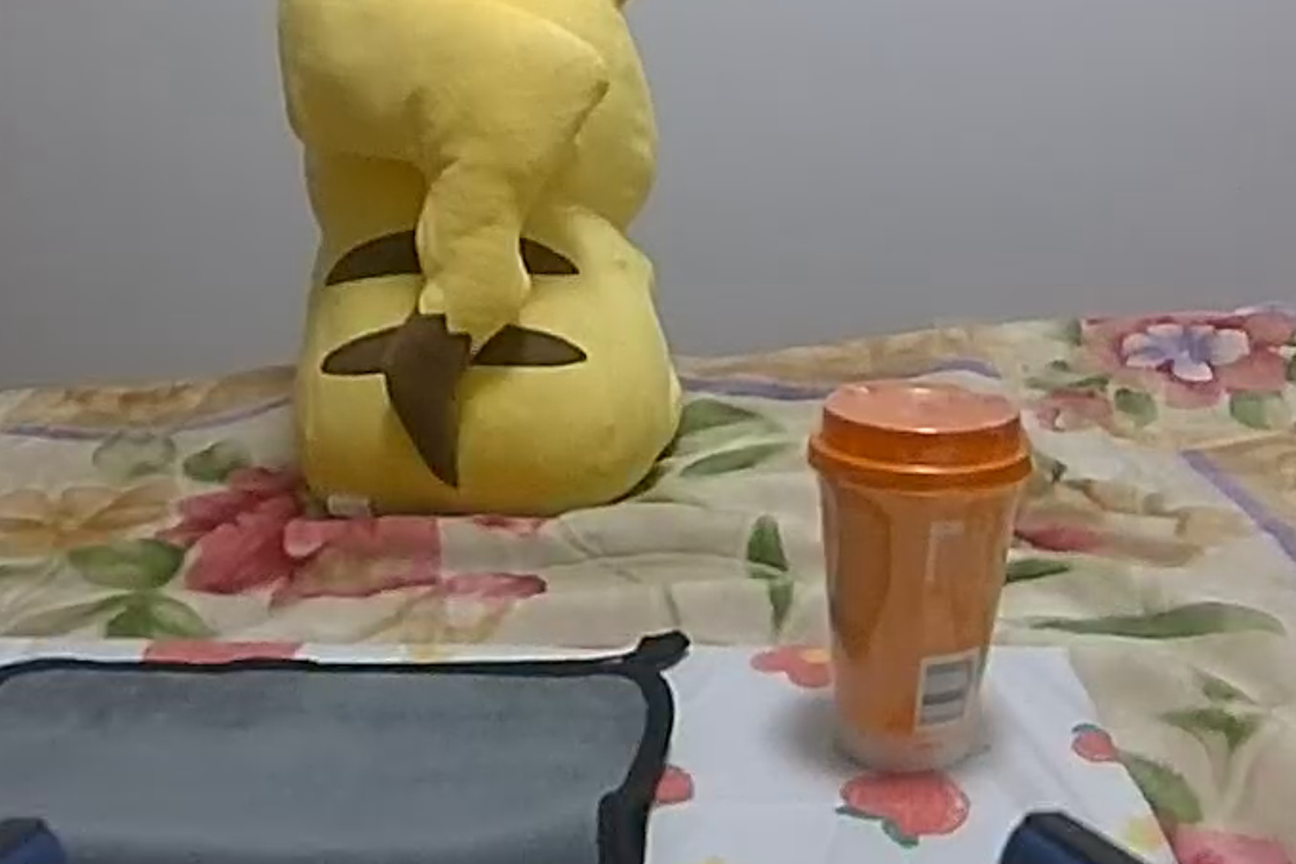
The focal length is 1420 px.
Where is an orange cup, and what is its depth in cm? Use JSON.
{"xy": [920, 463], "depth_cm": 47.4}
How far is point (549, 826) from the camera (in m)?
0.44
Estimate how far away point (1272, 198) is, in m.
1.73
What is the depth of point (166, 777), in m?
0.52
